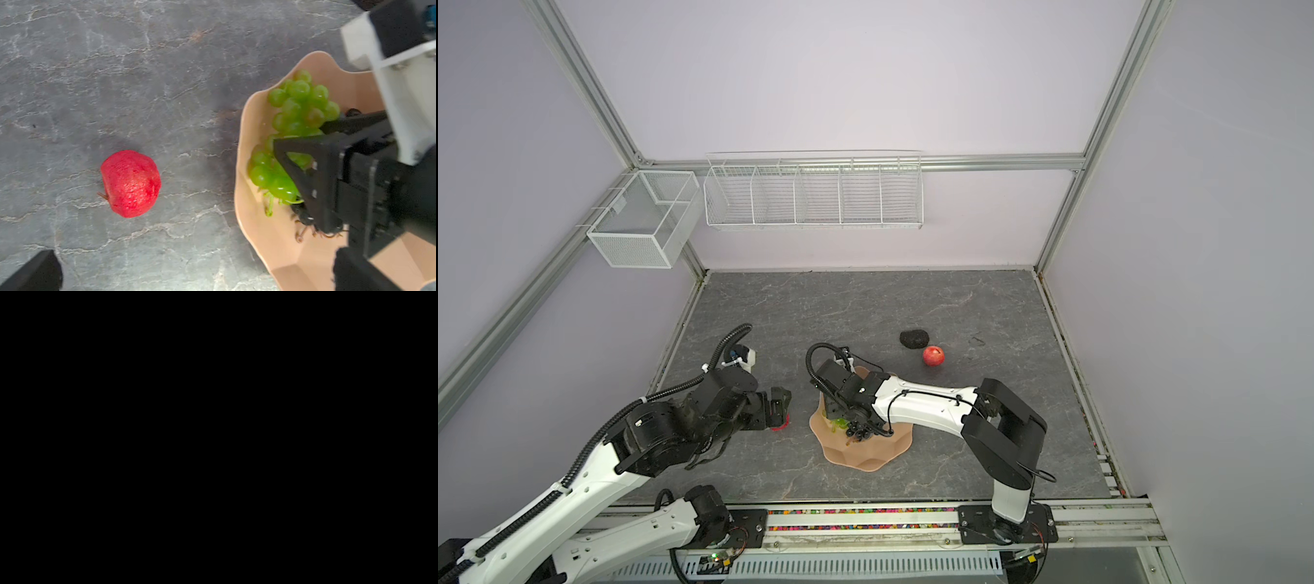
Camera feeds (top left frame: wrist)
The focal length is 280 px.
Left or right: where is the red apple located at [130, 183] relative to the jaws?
Left
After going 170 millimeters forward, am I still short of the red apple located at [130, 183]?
No
